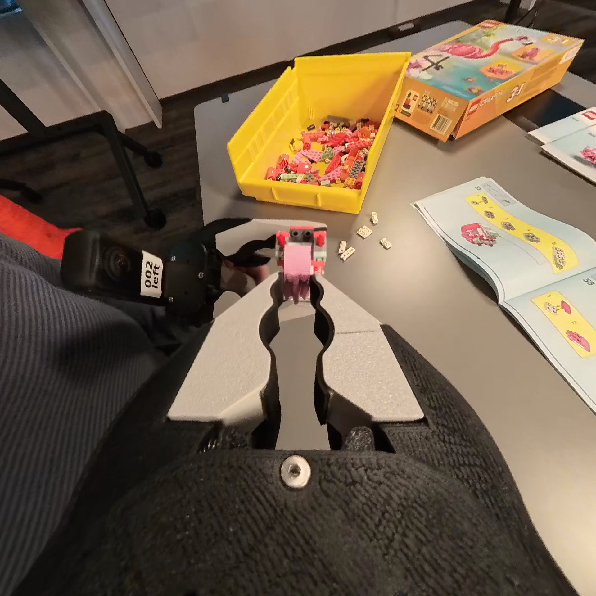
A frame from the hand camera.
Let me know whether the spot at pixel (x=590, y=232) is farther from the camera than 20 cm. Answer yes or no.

Yes.

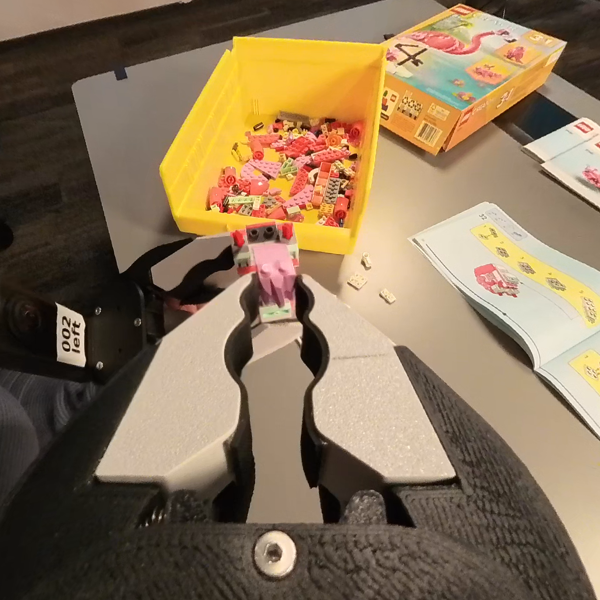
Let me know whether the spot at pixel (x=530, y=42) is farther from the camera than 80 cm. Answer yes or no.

No.

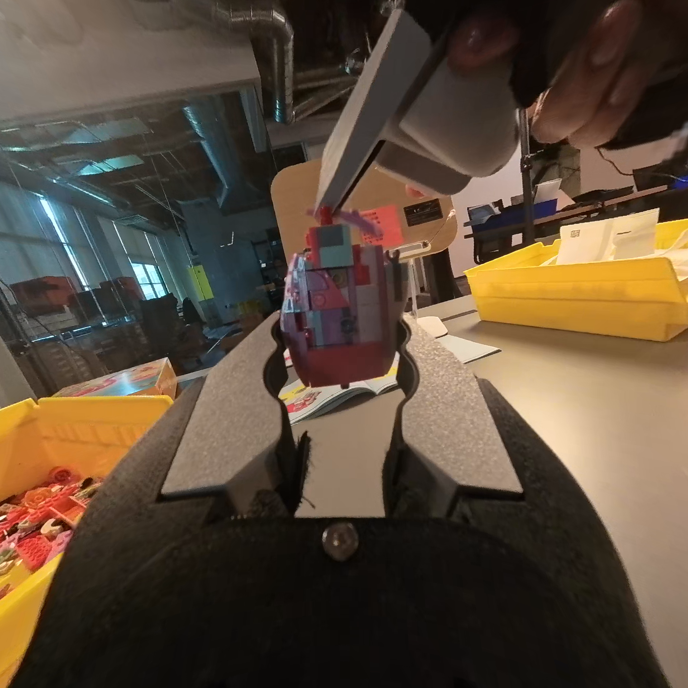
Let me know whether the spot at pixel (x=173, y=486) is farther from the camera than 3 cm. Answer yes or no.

Yes.

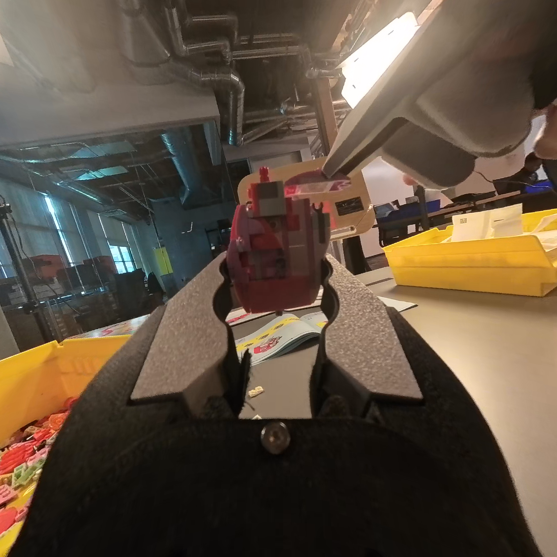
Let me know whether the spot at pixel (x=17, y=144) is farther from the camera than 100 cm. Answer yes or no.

Yes.

